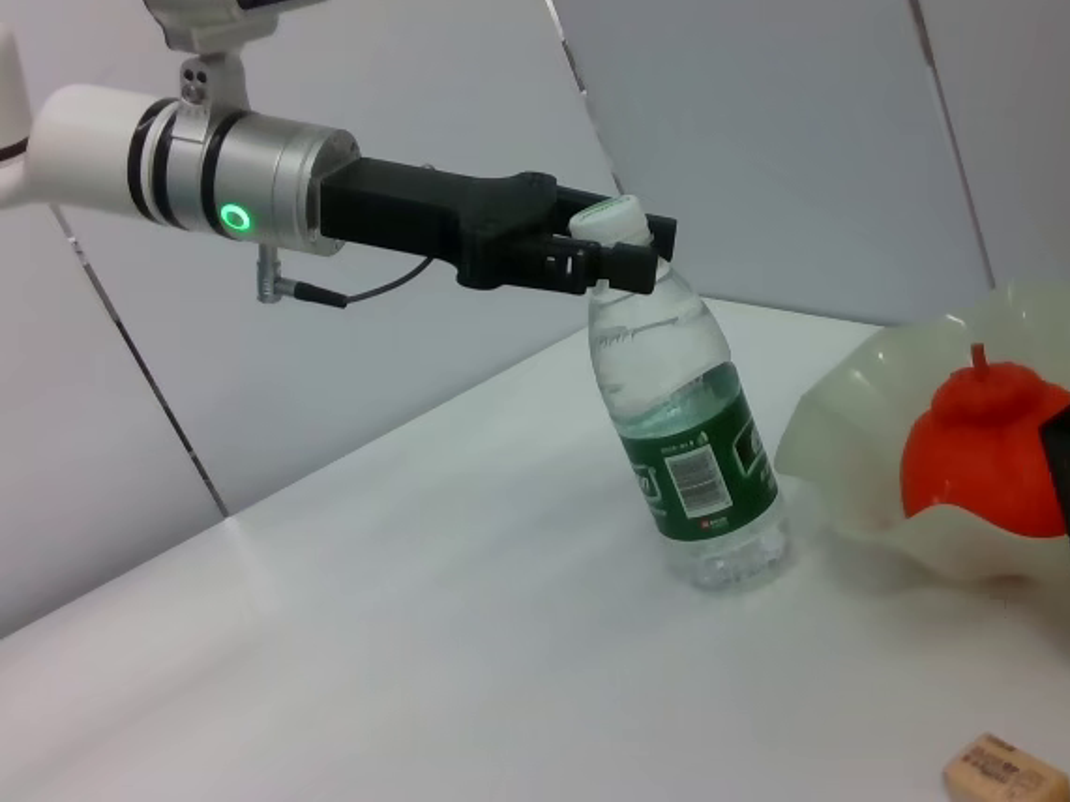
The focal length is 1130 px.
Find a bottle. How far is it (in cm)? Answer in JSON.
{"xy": [668, 381], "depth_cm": 48.6}
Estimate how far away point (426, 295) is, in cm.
92.5
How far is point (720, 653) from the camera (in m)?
0.478
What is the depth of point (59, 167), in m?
0.471
